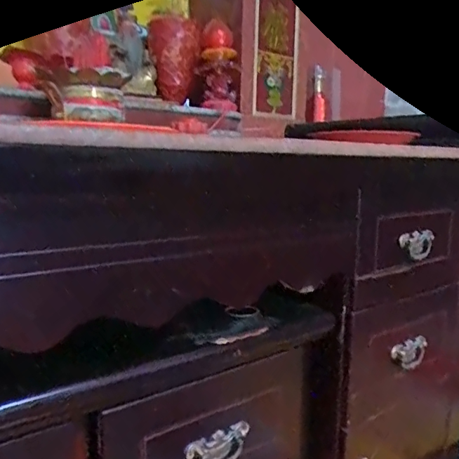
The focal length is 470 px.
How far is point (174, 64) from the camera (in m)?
1.163
